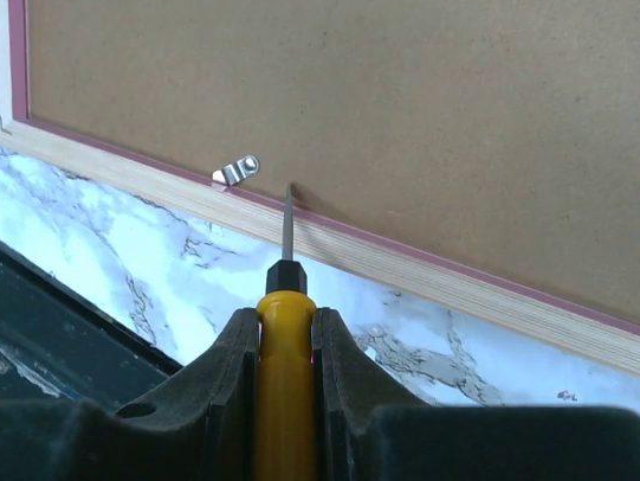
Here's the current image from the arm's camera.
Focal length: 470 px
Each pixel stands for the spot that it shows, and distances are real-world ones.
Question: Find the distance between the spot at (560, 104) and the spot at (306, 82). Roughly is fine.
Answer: about 0.09 m

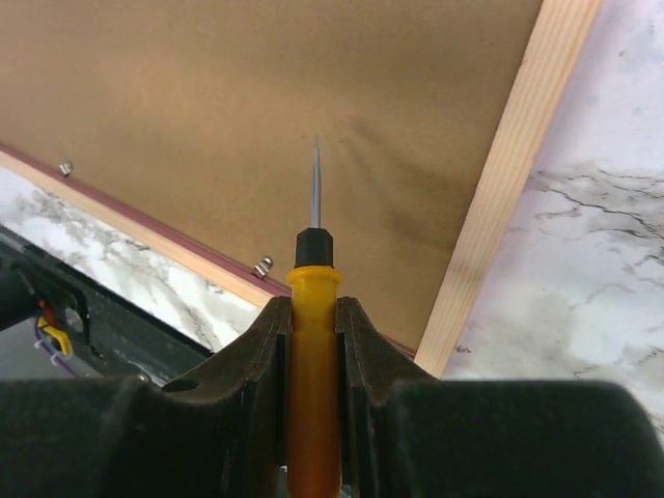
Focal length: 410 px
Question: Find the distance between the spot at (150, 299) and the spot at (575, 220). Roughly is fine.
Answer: about 0.32 m

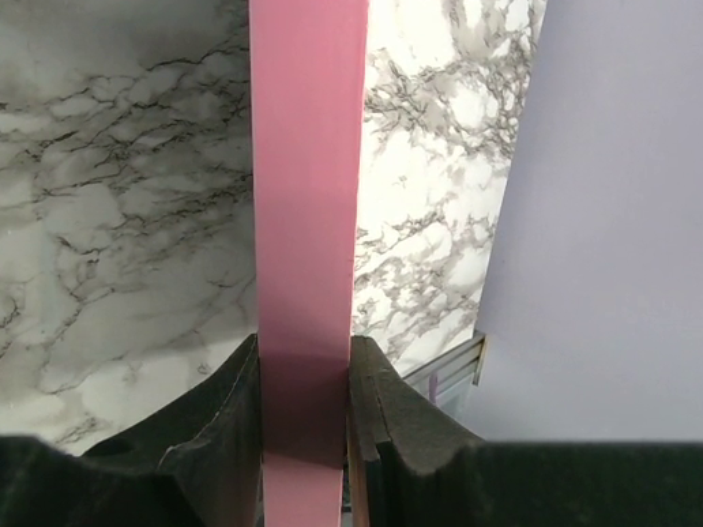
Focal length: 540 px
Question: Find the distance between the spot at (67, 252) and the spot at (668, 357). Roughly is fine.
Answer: about 0.68 m

